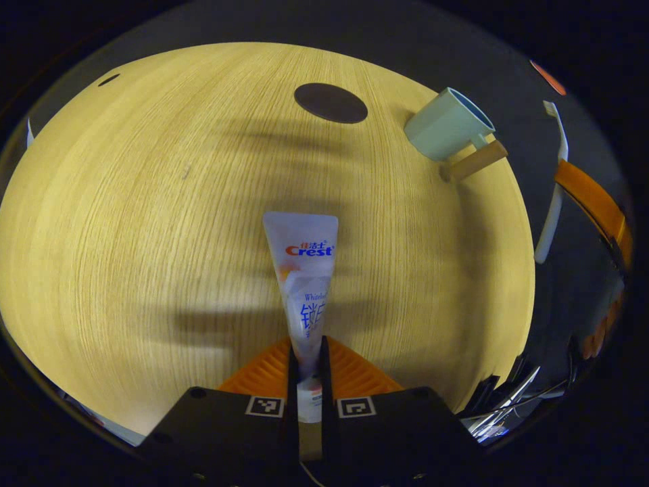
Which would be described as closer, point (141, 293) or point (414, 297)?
point (141, 293)

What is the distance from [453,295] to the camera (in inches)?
8.20

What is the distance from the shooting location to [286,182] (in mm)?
168

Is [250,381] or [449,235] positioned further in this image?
[449,235]

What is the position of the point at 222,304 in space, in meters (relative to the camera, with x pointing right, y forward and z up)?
(-0.070, 0.132, -0.047)

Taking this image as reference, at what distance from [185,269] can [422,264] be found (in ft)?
0.677

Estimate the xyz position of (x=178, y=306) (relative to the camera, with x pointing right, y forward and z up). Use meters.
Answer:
(-0.101, 0.121, -0.050)

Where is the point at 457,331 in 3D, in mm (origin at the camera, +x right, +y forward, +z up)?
(161, 203, -116)

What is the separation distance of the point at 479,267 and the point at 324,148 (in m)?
0.255

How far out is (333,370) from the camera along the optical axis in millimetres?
86

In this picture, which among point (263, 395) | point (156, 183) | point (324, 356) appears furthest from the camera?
point (156, 183)

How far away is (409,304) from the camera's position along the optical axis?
0.184 metres

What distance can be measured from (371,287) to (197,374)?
0.161 m

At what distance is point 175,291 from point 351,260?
0.137m

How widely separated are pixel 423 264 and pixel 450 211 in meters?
0.096

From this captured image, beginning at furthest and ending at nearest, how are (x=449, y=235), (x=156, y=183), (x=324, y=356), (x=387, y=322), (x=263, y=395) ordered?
(x=449, y=235), (x=387, y=322), (x=156, y=183), (x=324, y=356), (x=263, y=395)

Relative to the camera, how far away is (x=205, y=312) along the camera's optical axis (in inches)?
4.99

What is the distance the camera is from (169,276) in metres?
0.123

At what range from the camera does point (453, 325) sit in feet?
0.663

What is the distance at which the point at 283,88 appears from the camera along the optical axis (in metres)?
0.197

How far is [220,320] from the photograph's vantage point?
0.422 ft

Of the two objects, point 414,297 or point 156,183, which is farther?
point 414,297

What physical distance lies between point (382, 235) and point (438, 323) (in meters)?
0.126
